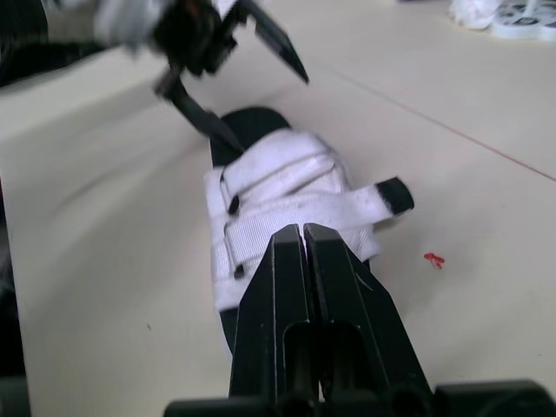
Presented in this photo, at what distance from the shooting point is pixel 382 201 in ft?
0.70

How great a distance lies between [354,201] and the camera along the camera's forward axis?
0.700 ft

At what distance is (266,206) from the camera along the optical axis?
209 millimetres

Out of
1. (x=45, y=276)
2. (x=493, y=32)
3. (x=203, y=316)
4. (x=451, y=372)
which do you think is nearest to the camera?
(x=451, y=372)

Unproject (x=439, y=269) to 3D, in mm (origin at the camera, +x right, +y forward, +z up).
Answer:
(105, 222, -39)

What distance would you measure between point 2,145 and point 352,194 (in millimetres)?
398

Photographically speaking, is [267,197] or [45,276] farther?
[45,276]

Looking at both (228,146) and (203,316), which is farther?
(228,146)

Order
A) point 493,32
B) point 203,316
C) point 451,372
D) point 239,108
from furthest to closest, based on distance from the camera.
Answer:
point 493,32 → point 239,108 → point 203,316 → point 451,372

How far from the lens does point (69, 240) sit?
0.27 m

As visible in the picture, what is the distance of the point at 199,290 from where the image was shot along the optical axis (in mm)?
230

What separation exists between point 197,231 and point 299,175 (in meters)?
0.10

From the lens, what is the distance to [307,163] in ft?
0.72

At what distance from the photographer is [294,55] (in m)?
0.25

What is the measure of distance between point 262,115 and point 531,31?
38.0cm

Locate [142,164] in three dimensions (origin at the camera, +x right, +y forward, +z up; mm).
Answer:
(-132, 328, 44)

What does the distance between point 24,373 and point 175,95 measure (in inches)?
8.29

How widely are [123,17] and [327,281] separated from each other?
0.671ft

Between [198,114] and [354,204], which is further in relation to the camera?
[198,114]

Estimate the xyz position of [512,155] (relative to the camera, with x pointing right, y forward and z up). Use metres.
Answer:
(0.201, 0.289, 0.048)

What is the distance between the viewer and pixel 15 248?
271 mm

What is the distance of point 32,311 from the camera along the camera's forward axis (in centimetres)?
23.1

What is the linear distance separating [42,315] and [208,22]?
0.23 meters
